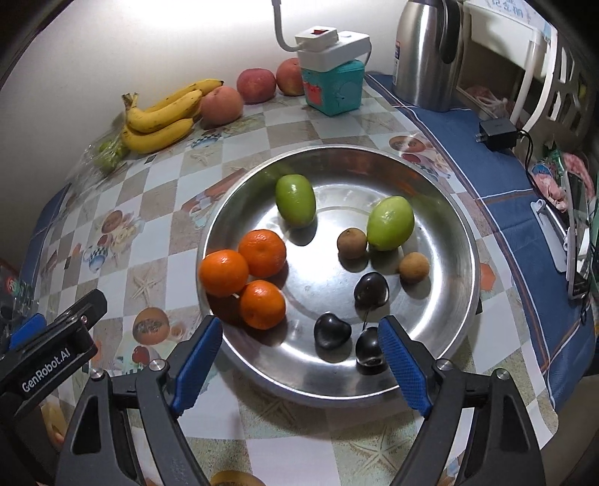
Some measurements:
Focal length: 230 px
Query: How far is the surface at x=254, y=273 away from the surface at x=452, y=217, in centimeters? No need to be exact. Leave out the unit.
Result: 18
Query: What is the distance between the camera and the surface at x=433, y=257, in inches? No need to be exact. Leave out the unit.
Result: 7
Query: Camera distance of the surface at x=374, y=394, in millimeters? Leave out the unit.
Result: 118
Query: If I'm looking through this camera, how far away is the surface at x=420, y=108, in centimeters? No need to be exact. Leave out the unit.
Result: 30
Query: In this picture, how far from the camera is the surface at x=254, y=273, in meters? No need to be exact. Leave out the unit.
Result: 0.17
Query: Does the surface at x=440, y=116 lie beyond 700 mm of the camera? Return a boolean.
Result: false
